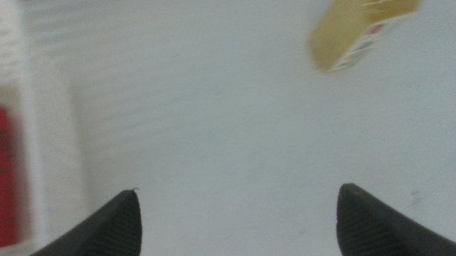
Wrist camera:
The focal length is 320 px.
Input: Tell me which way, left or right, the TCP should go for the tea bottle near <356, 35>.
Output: Right
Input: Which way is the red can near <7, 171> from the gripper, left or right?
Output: Left
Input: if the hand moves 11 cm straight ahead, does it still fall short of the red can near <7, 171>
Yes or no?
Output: Yes
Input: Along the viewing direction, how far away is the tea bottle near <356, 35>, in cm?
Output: 33.1 cm
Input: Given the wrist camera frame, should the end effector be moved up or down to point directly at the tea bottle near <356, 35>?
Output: Up
